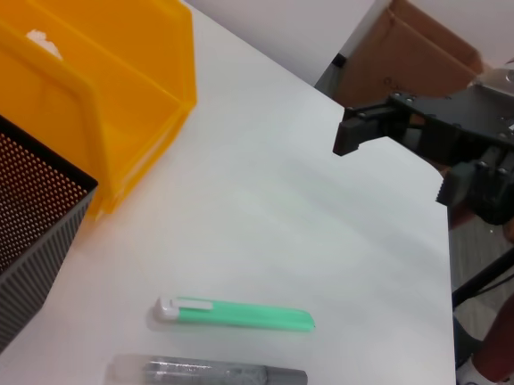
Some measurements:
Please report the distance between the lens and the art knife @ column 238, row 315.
Looks like 37.2 centimetres.

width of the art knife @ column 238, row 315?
1.6 centimetres

